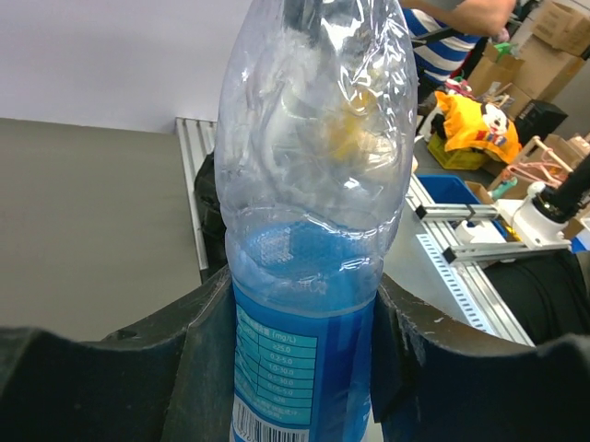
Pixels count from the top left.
depth reading for point (499, 86) (mm)	3407
farther of the large bottle at (309, 230) and point (173, 133)	point (173, 133)
distance from camera to point (454, 304) (mm)	685
distant one of point (473, 284), point (15, 77)	point (473, 284)
measured depth of point (27, 123) (mm)	629
sensor-to-point (519, 105) distance (mm)	3421
line length point (27, 123) to the large bottle at (309, 230) (mm)	744
